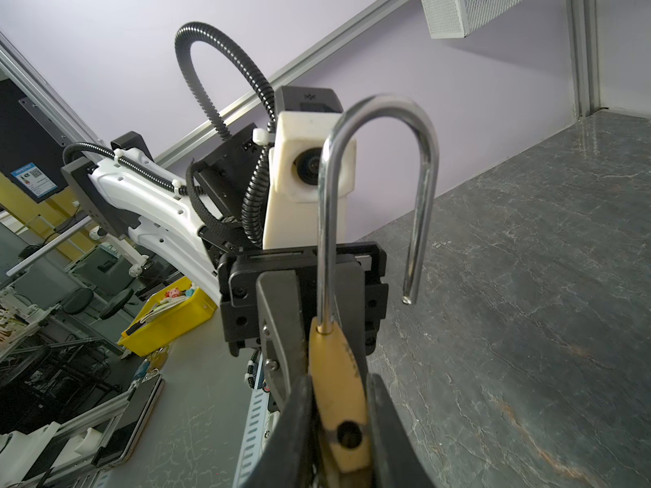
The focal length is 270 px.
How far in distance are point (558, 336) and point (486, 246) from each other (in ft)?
0.590

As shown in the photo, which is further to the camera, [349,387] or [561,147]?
[561,147]

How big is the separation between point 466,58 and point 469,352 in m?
0.555

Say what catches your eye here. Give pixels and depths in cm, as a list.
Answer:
- brass padlock (337, 380): 8.7 cm

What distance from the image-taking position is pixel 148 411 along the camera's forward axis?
25.14 inches

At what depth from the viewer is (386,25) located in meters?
0.531

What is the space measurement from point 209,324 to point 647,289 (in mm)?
865

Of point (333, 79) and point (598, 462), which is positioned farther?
point (333, 79)

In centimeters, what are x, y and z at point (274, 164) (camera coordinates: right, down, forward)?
(-2.2, -3.3, 11.9)

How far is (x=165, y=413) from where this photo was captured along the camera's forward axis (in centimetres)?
61.2

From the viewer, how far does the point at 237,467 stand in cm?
42.6

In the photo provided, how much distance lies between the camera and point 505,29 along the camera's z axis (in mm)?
535

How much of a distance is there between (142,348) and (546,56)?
4.115 ft

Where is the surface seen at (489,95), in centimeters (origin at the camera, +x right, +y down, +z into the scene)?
(37.2, -31.4, 59.3)

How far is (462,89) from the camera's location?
58.7cm

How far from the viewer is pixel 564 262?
1.213 feet

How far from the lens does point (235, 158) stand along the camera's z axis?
0.644 feet

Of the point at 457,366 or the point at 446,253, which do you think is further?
the point at 446,253
